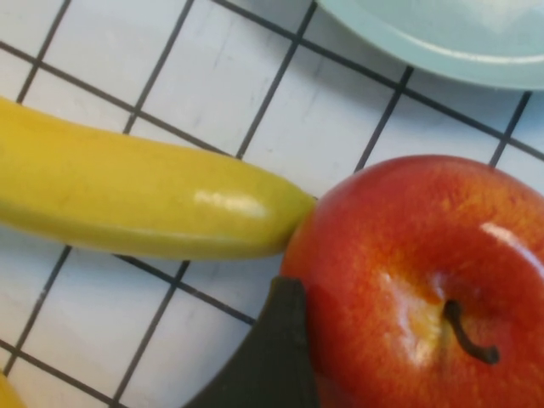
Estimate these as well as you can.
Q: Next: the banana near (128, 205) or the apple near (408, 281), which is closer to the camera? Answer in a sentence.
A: The nearer to the camera, of the banana near (128, 205) and the apple near (408, 281), is the apple.
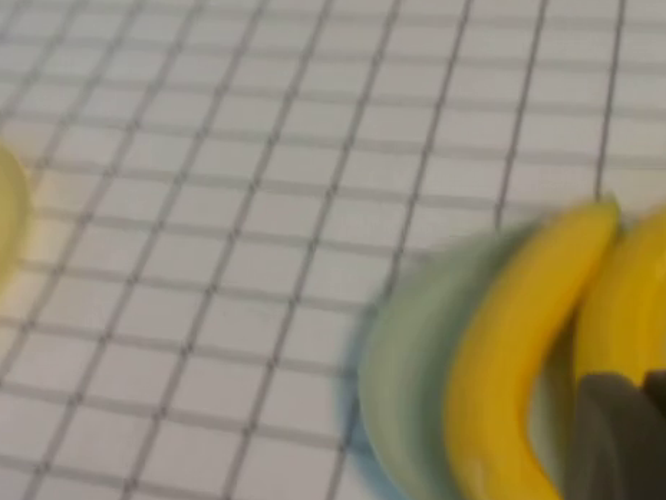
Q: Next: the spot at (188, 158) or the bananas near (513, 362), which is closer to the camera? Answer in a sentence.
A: The nearer to the camera, of the spot at (188, 158) and the bananas near (513, 362), is the bananas near (513, 362).
